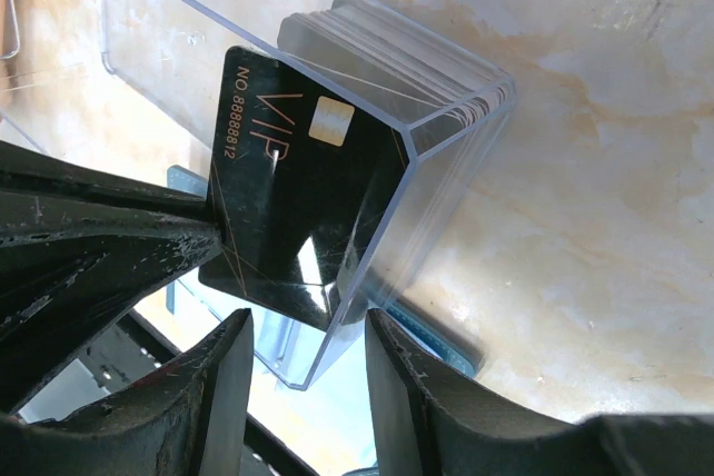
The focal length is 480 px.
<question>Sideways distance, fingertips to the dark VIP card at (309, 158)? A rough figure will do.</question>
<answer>1 mm to the right</answer>
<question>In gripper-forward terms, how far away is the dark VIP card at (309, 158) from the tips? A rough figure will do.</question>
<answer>16 mm</answer>
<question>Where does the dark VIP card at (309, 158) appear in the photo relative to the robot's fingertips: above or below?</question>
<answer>above</answer>
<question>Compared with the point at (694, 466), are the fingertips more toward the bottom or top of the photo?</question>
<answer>top</answer>
